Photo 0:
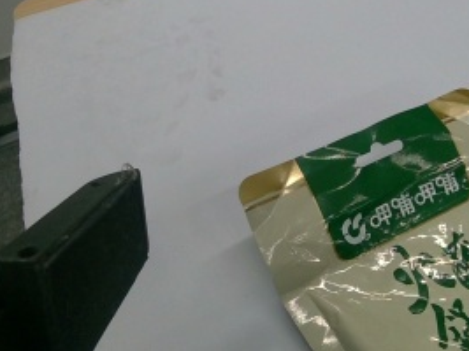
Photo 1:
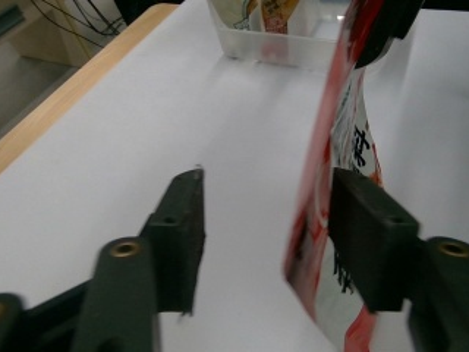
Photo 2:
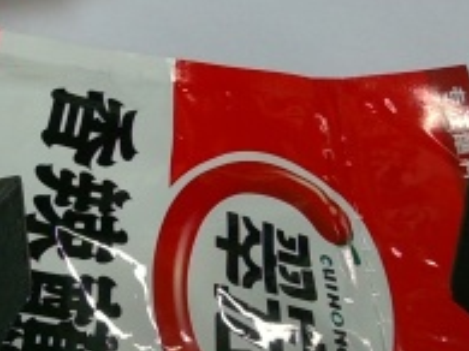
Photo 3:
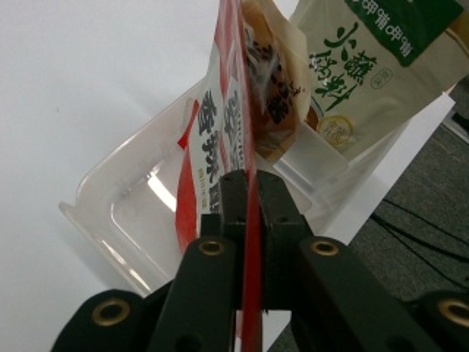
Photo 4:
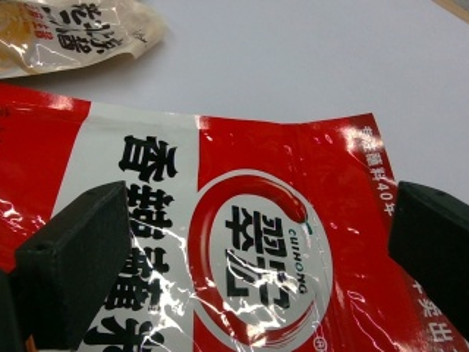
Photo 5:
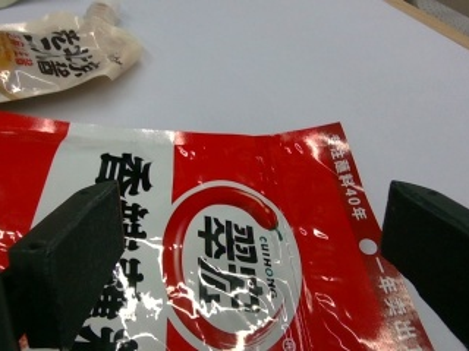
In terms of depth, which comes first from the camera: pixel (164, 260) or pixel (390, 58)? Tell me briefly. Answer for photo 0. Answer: Pretty sure it's pixel (164, 260).
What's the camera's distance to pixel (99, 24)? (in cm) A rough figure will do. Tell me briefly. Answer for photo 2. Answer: That's 18 centimeters.
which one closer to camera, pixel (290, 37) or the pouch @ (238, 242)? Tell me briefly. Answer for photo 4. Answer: The pouch @ (238, 242), I think.
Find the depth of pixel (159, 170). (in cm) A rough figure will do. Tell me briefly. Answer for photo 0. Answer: Pixel (159, 170) sits about 21 centimeters away.
